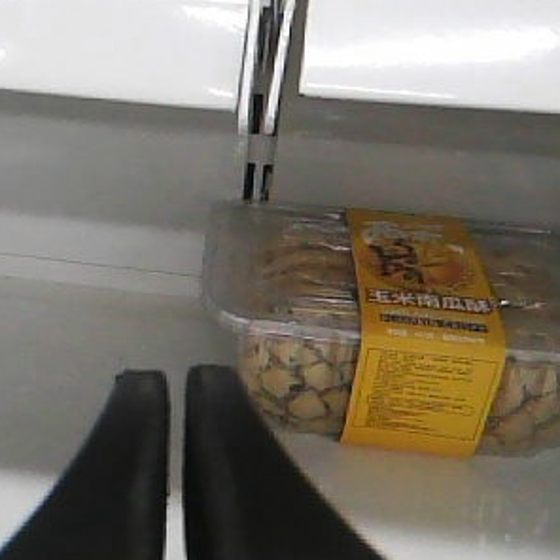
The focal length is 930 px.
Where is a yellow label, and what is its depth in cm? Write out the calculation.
Position in the image: (419, 330)
Edges: (361, 331), (504, 335)
Apparent size = √((504 - 361)² + (335 - 331)²) = 143 px
Physical size ≈ 7.3 cm
Distance = focal length × physical size / apparent size = 930 × 7.3 / 143 = 47.5 cm
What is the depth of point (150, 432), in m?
0.098
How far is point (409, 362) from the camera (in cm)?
48.5
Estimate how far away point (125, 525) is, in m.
0.081
